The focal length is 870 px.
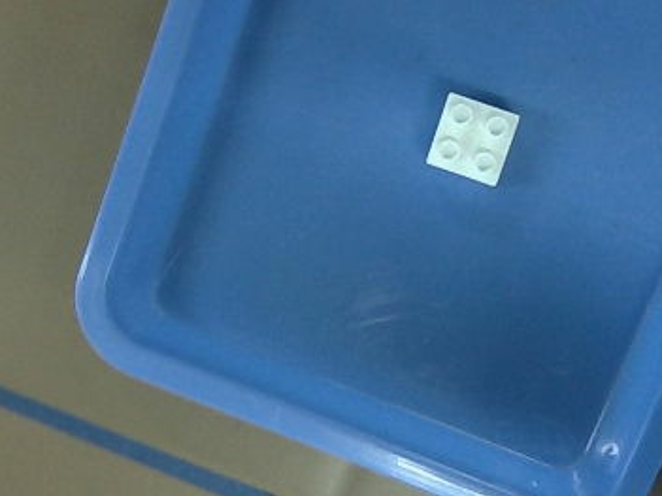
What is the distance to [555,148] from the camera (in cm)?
39.1

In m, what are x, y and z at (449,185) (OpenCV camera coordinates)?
(0.054, -0.028, 0.398)

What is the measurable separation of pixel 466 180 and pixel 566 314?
0.08 metres

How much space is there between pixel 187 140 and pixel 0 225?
0.337ft

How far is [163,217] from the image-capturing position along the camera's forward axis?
0.41 metres

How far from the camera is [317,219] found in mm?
407

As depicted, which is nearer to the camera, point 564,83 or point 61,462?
point 564,83

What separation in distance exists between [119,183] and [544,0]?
0.665 ft

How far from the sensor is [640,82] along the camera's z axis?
1.259 ft

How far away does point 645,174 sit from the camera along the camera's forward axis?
38.6cm

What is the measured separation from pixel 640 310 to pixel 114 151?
255 mm

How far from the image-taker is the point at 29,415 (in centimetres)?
43.5

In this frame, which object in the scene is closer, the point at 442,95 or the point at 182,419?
the point at 442,95

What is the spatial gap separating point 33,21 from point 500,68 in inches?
8.53

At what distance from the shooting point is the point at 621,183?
0.39 m

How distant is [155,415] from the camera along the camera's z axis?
0.43 meters

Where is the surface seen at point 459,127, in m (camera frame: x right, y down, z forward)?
(0.055, -0.052, 0.375)

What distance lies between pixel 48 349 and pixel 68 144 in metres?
0.10

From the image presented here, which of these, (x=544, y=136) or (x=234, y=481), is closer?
(x=544, y=136)

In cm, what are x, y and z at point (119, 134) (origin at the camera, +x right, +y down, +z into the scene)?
(-9.8, -5.3, 41.8)

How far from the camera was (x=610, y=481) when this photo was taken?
0.37 metres
